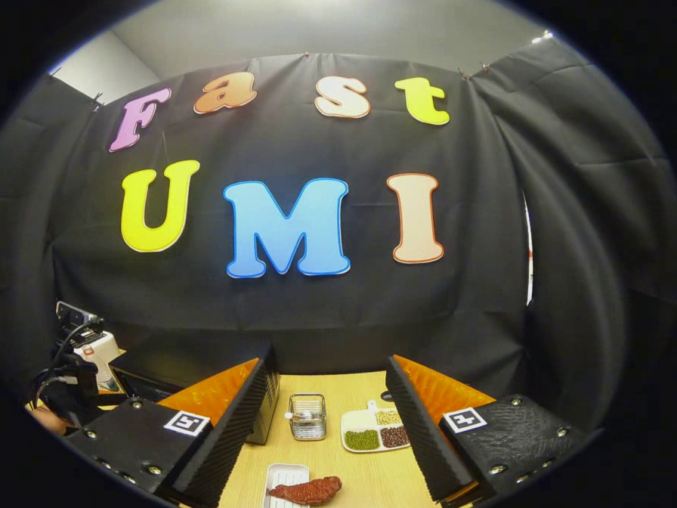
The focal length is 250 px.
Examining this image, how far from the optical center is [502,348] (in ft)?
2.021

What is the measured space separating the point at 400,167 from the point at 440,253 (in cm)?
32.3

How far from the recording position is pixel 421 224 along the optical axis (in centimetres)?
68.7

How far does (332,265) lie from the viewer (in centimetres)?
66.4

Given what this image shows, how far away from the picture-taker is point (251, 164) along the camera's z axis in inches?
24.69

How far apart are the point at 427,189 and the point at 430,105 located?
41.8 centimetres

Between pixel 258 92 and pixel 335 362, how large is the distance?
1043mm

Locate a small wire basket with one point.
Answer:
(307,416)

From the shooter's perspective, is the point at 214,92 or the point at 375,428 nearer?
the point at 375,428

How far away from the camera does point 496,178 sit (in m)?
0.658

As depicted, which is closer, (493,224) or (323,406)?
(323,406)

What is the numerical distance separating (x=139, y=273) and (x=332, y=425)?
74.4 cm

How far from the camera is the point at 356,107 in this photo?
2.194 feet

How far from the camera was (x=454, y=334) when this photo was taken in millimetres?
693

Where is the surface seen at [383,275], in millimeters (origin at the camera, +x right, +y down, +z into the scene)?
(129, 69, 678)

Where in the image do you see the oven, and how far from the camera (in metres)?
[177,364], 0.588 metres

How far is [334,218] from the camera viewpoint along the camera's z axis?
26.07 inches

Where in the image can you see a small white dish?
[283, 477]

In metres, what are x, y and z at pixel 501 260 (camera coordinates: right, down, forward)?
(0.534, 0.019, 0.658)
